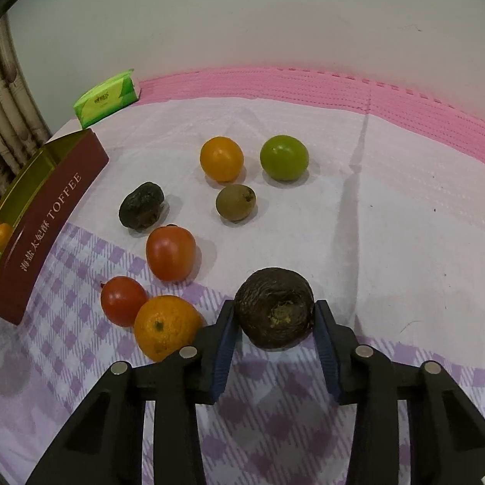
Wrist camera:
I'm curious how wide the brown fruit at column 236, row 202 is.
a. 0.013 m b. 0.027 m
b.
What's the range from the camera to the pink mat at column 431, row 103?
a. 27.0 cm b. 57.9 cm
a.
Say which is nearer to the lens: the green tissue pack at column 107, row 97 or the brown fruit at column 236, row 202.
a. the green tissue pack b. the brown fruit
b.
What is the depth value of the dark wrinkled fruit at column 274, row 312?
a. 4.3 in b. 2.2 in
a.
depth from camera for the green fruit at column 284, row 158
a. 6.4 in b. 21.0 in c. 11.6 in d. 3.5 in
a.
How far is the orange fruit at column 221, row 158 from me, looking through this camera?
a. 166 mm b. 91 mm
a.
